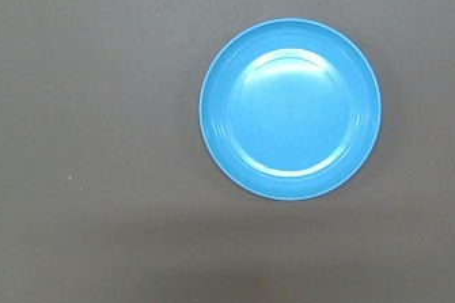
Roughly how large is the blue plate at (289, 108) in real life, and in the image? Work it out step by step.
Physical span ≈ 19.7 cm
Edge pixels: (226, 173), (354, 45)
Span in pixels = sqrt((354 - 226)^2 + (173 - 45)^2) = 181 px
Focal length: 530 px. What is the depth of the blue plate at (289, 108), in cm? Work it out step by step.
Depth = focal length * physical span / span in pixels = 530 * 19.7 / 181 = 57.7 cm
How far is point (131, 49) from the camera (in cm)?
59.2
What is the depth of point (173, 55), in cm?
59.2
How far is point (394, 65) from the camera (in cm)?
59.2
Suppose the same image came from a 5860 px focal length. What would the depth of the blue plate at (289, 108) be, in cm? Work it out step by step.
Depth = focal length * physical span / span in pixels = 5860 * 19.7 / 181 = 637.8 cm
